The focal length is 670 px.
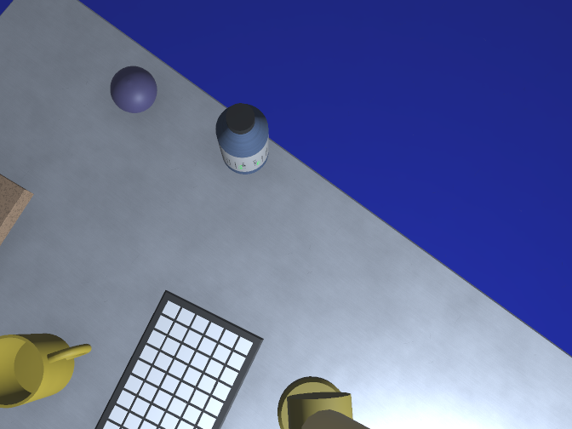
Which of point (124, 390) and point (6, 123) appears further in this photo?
point (6, 123)

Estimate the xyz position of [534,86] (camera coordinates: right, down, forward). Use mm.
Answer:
(622, -322, 1716)

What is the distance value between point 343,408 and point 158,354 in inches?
10.09

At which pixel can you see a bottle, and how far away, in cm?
(243, 138), 71.2 cm

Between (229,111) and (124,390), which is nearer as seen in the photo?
(229,111)

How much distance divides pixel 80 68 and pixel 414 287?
0.498 meters

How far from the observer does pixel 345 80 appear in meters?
1.708

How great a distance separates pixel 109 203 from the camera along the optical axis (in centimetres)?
81.7

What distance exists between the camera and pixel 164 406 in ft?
2.505

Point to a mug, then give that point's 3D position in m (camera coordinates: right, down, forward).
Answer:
[20,368], at (-0.314, 0.181, 0.779)

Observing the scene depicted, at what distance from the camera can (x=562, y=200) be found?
1.670 meters

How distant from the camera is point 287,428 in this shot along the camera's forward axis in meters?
0.746

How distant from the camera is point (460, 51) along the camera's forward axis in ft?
5.666

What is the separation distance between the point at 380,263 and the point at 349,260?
0.037 meters

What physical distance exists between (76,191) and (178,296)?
0.185 meters

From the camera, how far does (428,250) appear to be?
1.642 m

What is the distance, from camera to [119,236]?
81.1cm

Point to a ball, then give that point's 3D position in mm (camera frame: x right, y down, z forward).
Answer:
(134, 89), at (-179, -147, 785)

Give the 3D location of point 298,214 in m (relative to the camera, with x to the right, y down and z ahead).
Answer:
(0.015, 0.001, 0.821)
